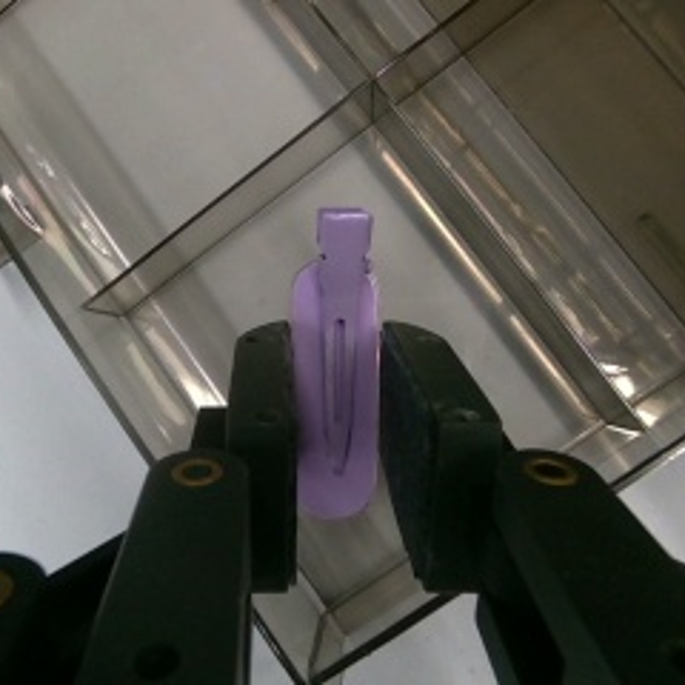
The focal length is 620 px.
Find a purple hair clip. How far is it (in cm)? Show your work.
Pixel: (338, 355)
Edge pixels: (335, 209), (335, 518)
Span in pixels = 518 − 209 = 309 px
True span ≈ 4.5 cm
Distance = focal length × true span ÷ span in pixels = 620 × 4.5 ÷ 309 = 9.0 cm
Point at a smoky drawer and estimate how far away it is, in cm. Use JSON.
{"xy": [480, 184], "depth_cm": 11.9}
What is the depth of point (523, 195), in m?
0.117
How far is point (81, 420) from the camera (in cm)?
12.8
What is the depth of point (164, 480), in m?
0.069
